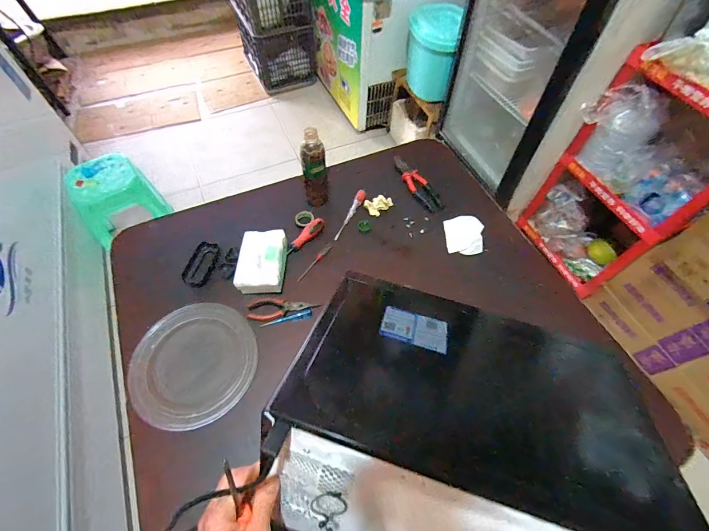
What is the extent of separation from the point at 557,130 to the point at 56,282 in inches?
76.06

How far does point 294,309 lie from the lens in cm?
76.9

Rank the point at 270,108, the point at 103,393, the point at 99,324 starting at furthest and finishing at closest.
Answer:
the point at 270,108, the point at 99,324, the point at 103,393

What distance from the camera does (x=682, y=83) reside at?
976 mm

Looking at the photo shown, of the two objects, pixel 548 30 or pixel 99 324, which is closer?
pixel 548 30

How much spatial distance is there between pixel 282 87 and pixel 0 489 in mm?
2592

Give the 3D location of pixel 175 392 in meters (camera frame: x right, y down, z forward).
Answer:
(-0.346, 0.246, 0.670)

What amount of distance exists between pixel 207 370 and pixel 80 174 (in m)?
1.372

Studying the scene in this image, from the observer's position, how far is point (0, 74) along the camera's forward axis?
154.1cm

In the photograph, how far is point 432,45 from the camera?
5.115 feet

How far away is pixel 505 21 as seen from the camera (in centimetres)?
131.8

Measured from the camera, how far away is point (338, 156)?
2.011 m

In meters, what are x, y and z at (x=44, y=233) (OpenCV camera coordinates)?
(-1.199, -0.123, 1.341)

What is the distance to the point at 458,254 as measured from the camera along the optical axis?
85.3cm

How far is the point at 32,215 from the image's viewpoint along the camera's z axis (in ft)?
4.343

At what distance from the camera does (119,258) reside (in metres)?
0.822

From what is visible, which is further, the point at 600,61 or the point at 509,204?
the point at 509,204

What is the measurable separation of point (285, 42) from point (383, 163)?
1959 mm

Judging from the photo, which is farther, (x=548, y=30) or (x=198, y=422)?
(x=548, y=30)

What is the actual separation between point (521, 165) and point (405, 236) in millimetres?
888

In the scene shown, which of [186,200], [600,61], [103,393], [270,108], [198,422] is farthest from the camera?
[270,108]

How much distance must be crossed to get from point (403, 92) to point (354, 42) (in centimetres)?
38.0

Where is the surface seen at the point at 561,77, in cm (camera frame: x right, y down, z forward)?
(69.0, -62.7, 115.3)
